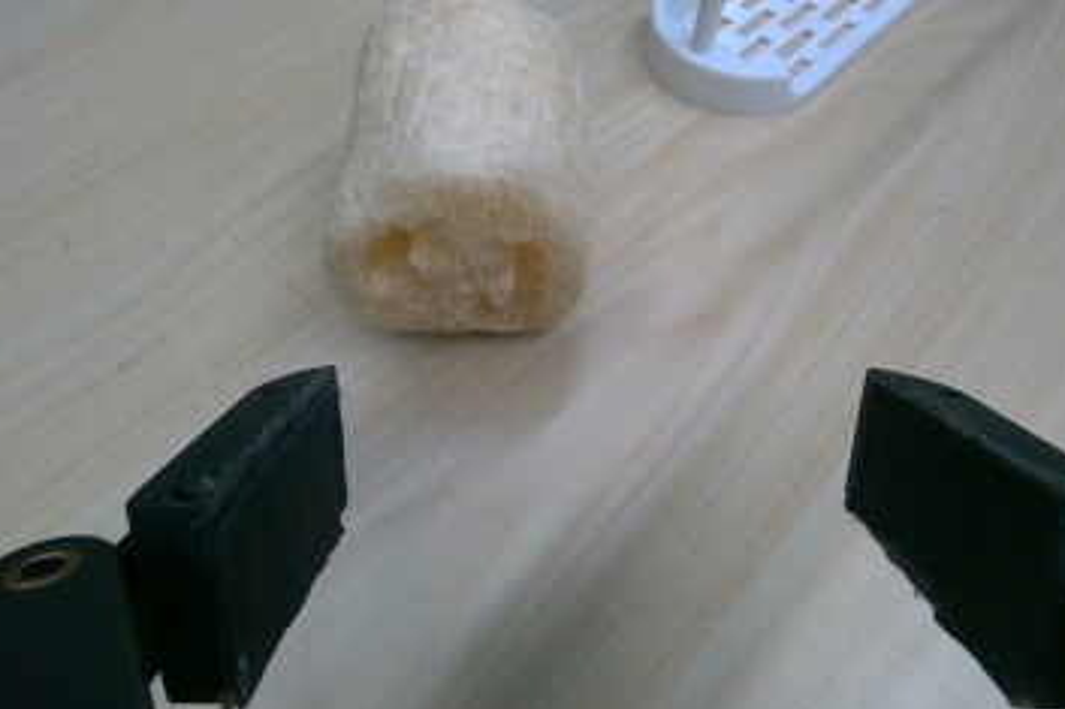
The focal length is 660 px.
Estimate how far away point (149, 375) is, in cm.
17.7
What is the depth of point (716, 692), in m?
0.14
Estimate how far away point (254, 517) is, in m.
0.07
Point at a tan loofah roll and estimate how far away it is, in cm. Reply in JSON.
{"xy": [454, 248], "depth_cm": 14.5}
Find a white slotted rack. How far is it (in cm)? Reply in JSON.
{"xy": [740, 52], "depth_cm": 24.3}
